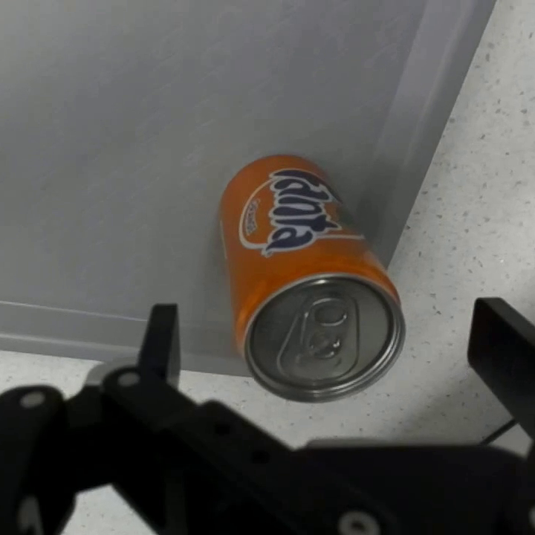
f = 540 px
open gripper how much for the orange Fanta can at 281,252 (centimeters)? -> Something like 5 cm.
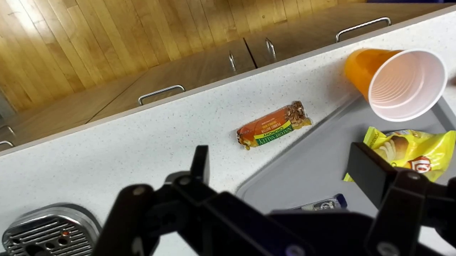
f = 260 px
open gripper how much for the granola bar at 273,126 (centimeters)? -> Something like 4 cm.
